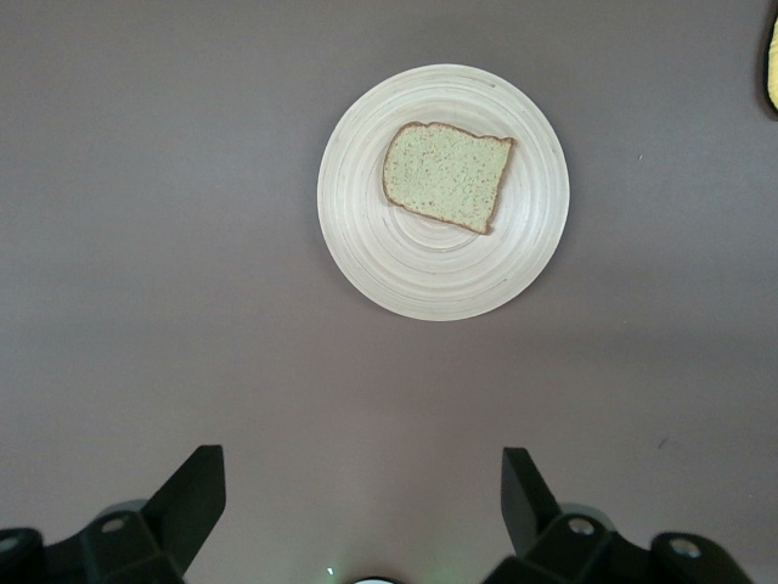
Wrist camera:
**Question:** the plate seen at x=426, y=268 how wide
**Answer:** 0.299 m

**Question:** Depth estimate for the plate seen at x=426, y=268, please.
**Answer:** 0.602 m

